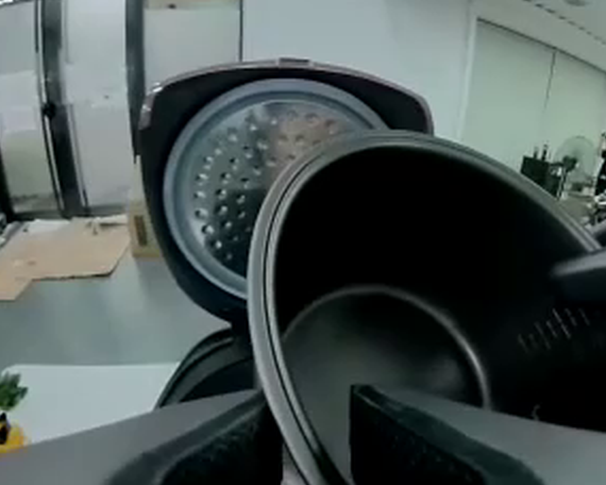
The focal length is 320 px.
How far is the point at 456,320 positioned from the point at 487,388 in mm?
43

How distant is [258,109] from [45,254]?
2.938 meters

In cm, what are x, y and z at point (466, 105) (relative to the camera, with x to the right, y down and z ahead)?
(181.9, -152.8, 315.6)

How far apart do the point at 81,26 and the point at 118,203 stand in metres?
1.715

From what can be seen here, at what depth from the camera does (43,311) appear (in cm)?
173.4

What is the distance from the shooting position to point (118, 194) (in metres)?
2.987

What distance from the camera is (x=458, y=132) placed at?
3.285 m

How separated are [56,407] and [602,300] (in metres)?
0.650

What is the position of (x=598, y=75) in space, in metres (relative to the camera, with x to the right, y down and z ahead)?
(4.533, -2.551, 3.475)

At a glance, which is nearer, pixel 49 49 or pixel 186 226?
pixel 186 226

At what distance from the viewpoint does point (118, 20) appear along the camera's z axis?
2278 mm

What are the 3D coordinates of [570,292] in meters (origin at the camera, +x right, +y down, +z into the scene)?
(0.157, 0.031, 0.154)

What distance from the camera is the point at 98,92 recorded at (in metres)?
2.506

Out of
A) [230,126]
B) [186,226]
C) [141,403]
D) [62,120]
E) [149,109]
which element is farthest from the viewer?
[62,120]

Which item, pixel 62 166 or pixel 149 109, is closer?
pixel 149 109

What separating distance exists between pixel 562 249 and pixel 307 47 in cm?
300.6

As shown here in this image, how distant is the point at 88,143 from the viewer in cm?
268.3

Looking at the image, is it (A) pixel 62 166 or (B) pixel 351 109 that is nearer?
(B) pixel 351 109

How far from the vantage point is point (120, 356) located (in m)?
1.533

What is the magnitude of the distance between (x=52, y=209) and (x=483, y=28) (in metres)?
5.015

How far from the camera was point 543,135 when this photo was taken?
362.0cm

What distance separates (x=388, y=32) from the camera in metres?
2.650

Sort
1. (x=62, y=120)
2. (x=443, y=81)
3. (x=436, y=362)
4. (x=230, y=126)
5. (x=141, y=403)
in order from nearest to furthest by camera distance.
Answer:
(x=436, y=362), (x=230, y=126), (x=141, y=403), (x=62, y=120), (x=443, y=81)
